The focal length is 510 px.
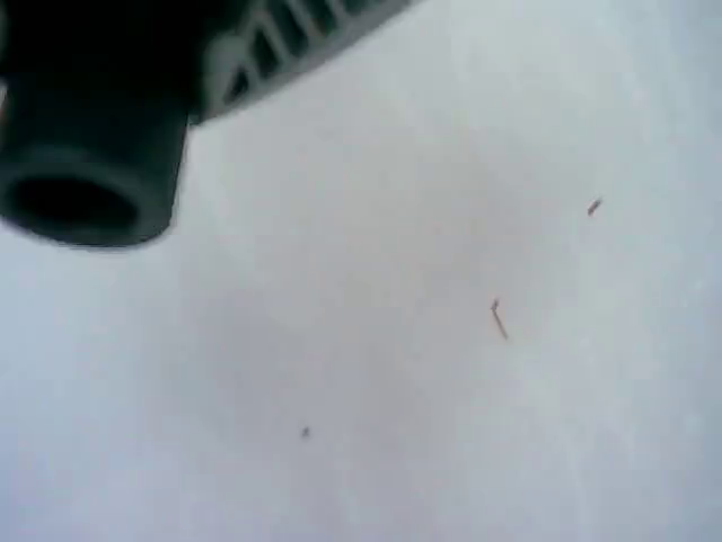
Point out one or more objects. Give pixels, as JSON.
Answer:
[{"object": "black sleeve", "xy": [85, 168]}]

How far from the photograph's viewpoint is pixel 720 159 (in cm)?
18.1
